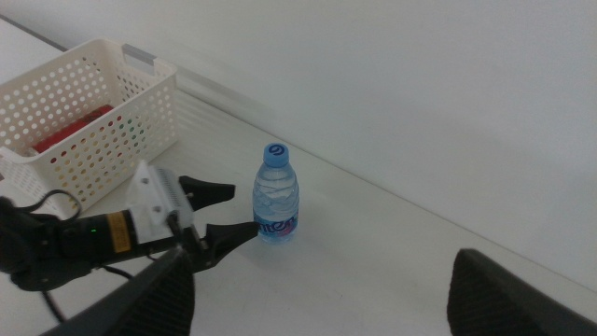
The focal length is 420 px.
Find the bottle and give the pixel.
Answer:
(276,195)

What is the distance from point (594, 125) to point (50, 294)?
0.678 metres

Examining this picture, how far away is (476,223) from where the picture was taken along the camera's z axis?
0.639 m

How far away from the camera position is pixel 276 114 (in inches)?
29.66

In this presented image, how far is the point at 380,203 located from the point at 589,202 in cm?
28.2

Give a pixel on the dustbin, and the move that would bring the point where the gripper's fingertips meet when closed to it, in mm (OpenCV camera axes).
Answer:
(140,111), offset (-236, -120, 516)

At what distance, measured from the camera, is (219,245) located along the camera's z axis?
483 millimetres

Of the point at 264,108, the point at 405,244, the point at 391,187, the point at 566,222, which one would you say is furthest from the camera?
the point at 264,108

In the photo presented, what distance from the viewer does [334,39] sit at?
0.592 meters

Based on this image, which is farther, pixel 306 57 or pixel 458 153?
pixel 306 57

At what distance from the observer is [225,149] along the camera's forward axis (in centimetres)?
76.0

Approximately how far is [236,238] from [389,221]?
27.8 cm

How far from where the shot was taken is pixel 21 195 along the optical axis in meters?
0.646

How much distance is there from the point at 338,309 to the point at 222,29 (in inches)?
18.84

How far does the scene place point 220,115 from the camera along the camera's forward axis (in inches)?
32.72

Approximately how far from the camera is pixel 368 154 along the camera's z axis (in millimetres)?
682

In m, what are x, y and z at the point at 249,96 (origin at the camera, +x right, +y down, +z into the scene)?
(-0.078, -0.134, 0.768)

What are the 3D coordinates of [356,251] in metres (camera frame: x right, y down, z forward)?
(0.095, 0.121, 0.625)

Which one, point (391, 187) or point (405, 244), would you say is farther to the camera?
point (391, 187)
